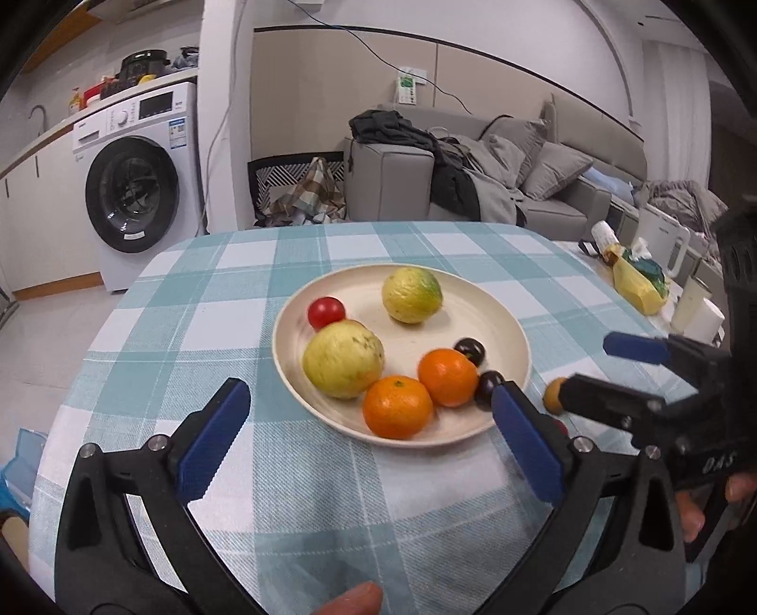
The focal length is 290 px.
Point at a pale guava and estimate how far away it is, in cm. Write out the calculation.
Pixel: (343, 359)
Edges: (313, 383), (374, 334)
Size in pixels = √((374 - 313)² + (383 - 334)²) = 78 px
Physical size ≈ 4.7 cm
Depth = focal length · physical size / size in pixels = 290 · 4.7 / 78 = 17.5 cm
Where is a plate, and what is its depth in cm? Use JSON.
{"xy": [469, 312], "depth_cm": 26.6}
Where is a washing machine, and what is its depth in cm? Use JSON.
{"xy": [151, 197], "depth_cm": 96.6}
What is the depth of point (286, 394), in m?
0.191
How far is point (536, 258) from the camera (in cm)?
40.6
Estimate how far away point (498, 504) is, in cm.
12.4
